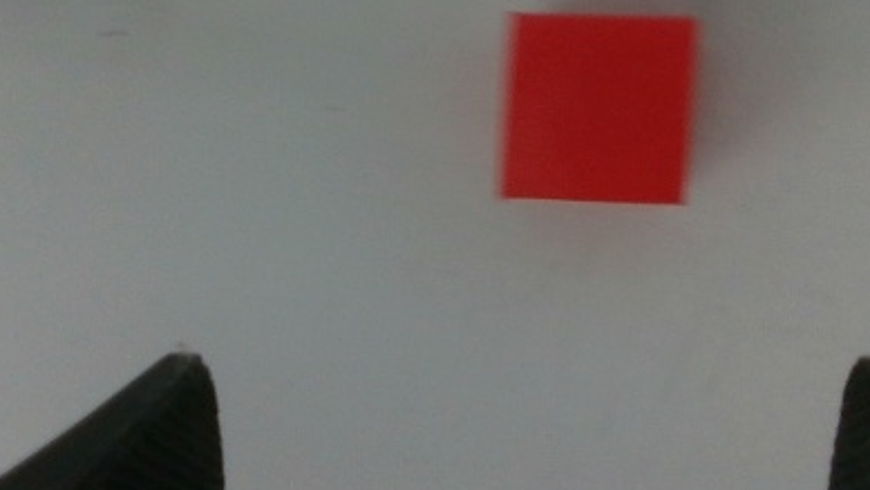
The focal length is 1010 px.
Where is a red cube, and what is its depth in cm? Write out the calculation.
Location: (598, 68)
Endpoints: (595, 200), (602, 17)
Size in the image = √((602 − 595)² + (200 − 17)²) = 183 px
Real size ≈ 4.8 cm
Depth = focal length × real size / size in the image = 1010 × 4.8 / 183 = 26.5 cm
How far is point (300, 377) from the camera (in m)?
0.330
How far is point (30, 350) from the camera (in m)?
0.340
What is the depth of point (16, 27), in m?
0.332
